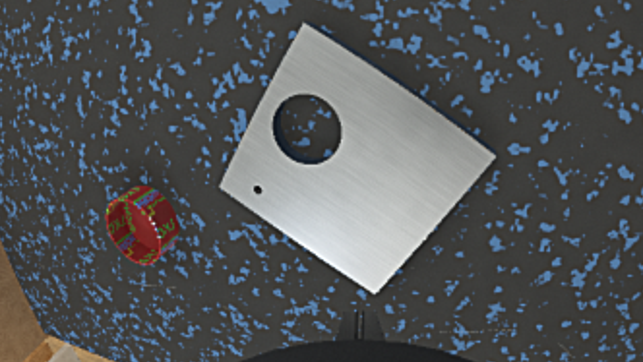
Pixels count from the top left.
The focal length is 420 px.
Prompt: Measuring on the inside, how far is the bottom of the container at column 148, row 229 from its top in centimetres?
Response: 2.4 centimetres

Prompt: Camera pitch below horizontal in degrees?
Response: 61°

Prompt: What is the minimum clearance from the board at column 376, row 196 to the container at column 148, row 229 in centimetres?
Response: 7.2 centimetres

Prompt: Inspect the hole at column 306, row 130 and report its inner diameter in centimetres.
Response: 5.0 centimetres

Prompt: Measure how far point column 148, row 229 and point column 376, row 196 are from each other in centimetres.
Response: 22.9 centimetres

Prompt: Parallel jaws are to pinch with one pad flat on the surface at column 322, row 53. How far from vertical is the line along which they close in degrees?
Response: 0°

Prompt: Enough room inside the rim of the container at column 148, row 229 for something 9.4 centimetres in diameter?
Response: nope

